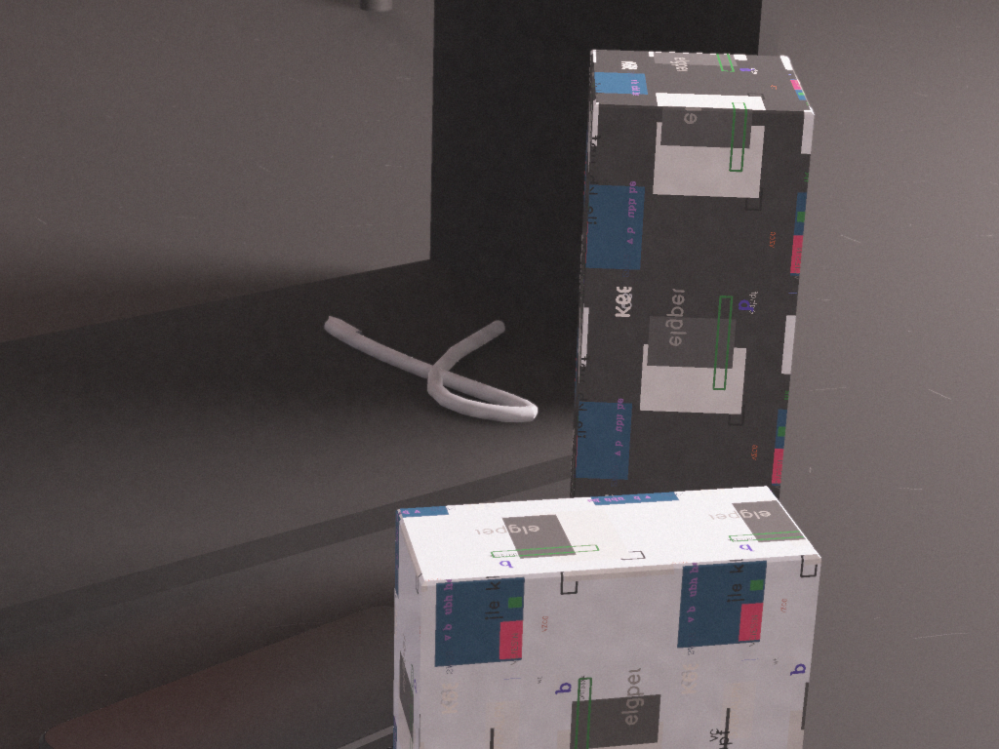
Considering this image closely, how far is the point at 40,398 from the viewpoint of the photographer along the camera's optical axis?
87.1 cm

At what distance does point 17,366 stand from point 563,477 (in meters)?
0.261

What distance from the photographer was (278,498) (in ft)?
2.576

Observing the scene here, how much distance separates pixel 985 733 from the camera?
0.660 metres

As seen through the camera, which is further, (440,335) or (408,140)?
(408,140)

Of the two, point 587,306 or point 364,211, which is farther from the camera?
point 364,211

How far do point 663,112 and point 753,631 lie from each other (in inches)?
9.25

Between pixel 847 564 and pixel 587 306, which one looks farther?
pixel 847 564

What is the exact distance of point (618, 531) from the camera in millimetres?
437

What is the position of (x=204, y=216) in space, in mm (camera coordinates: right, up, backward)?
(-171, 92, -1154)

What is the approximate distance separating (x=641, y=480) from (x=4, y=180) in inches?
25.90

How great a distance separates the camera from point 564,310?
3.177 ft

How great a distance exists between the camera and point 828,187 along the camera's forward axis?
4.083 feet

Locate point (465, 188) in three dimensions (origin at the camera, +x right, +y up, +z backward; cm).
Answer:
(-1.7, 9.5, -101.9)

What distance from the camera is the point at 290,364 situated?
3.007ft

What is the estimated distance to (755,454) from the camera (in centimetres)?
66.6

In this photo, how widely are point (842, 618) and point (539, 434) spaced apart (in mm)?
174

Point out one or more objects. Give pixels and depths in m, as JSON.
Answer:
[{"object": "box", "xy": [688, 271], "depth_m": 0.642}]
